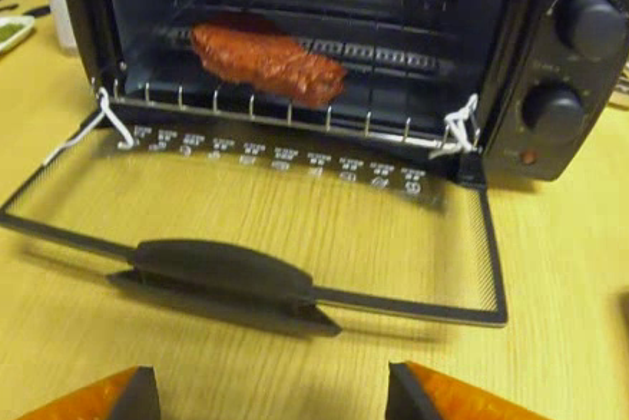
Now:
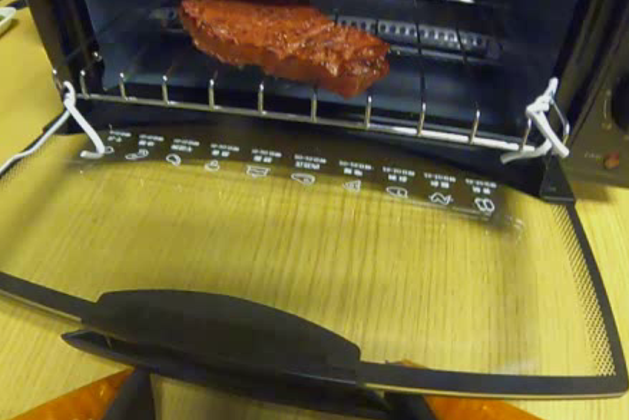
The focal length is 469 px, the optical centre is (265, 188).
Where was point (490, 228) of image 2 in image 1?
[423, 207]
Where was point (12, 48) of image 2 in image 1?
[32, 53]
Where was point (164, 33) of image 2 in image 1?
[174, 50]
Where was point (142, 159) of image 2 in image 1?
[161, 150]
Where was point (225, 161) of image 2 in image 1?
[223, 152]
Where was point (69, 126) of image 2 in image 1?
[103, 123]
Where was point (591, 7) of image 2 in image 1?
[502, 38]
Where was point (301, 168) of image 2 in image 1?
[279, 158]
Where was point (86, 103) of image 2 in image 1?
[117, 106]
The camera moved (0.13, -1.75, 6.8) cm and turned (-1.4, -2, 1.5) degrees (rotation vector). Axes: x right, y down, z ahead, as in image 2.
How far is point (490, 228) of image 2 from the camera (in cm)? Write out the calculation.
Same point in image 1: (423, 207)
Lens distortion: too large to triangulate
Estimated depth ≈ 20.5 cm
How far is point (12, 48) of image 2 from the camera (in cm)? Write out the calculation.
Same point in image 1: (32, 53)
Lens distortion: too large to triangulate
Estimated depth ≈ 39.1 cm
